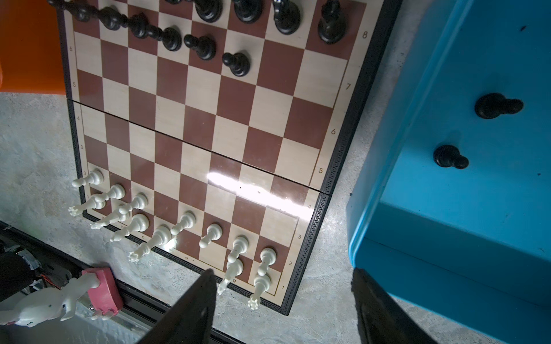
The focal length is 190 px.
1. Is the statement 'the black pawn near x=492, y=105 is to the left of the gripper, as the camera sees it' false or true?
false
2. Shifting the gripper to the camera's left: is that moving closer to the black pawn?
no
